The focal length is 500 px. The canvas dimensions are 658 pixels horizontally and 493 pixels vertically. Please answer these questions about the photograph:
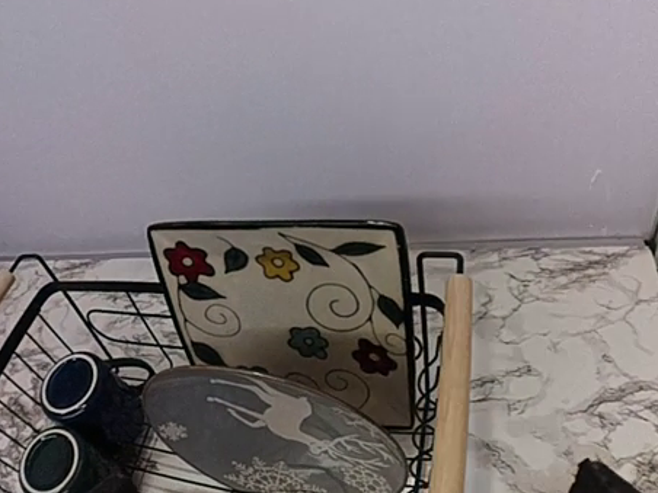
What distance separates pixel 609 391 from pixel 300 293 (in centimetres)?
32.2

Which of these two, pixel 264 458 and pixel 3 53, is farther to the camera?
pixel 3 53

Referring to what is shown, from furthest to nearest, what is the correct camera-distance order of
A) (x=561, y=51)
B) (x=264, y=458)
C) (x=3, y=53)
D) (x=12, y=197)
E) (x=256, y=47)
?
(x=12, y=197) > (x=3, y=53) > (x=256, y=47) > (x=561, y=51) > (x=264, y=458)

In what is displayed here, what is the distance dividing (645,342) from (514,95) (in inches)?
11.89

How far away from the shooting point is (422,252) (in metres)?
0.581

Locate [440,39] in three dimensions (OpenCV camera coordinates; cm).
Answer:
(11.0, -20.6, 46.3)

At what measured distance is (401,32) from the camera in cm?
46.6

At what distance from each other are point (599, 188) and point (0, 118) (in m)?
0.828

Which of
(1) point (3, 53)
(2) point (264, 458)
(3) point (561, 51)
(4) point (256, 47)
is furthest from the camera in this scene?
(1) point (3, 53)

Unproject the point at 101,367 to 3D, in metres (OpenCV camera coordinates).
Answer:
(-0.226, 0.118, 0.452)

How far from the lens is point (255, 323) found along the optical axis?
0.427 metres

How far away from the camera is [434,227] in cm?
63.3

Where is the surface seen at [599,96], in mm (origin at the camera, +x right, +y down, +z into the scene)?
(288, -162, 467)

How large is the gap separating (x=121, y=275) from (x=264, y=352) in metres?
0.388

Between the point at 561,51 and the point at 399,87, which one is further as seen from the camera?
the point at 399,87

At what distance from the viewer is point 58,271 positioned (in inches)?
30.28

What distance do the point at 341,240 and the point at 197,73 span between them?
12.09 inches

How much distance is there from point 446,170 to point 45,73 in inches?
20.72

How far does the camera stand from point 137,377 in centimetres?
57.2

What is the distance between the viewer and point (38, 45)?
1.739 ft

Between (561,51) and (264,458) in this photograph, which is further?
(561,51)

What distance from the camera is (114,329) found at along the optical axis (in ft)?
2.099

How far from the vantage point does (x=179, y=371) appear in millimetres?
326
